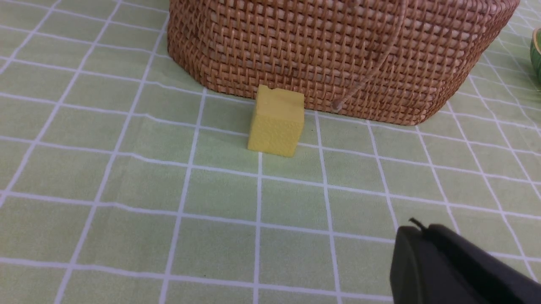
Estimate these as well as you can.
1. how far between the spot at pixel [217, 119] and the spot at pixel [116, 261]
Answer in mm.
Around 132 mm.
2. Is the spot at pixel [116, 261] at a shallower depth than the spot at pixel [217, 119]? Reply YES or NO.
YES
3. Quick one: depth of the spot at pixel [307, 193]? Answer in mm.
I'd say 266 mm.
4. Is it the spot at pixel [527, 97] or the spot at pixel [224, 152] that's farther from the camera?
The spot at pixel [527, 97] lies farther out.
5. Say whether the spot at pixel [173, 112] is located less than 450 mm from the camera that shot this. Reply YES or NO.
YES
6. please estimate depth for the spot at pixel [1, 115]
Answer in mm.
About 243 mm from the camera.
